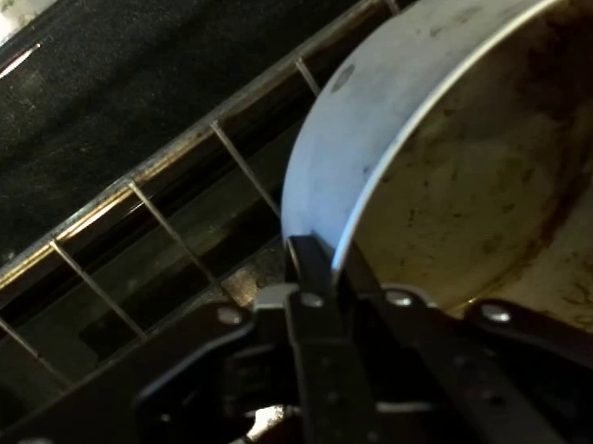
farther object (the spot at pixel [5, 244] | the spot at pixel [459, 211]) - the spot at pixel [5, 244]
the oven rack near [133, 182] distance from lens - 213mm
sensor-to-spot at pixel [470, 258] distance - 252mm
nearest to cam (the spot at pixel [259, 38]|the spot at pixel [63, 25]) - the spot at pixel [63, 25]
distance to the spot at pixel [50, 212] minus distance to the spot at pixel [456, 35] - 266mm
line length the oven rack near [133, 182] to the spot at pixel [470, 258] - 139mm
